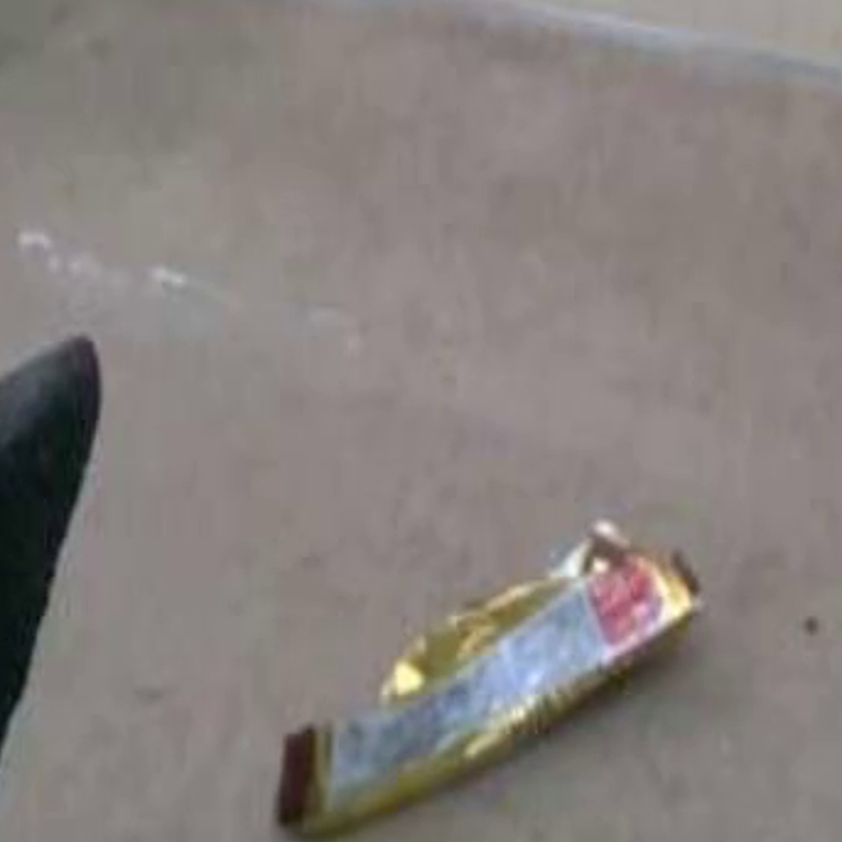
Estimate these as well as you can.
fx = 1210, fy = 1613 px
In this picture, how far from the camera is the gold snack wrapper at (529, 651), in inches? 19.6 inches
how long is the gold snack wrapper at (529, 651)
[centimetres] 19.2 centimetres
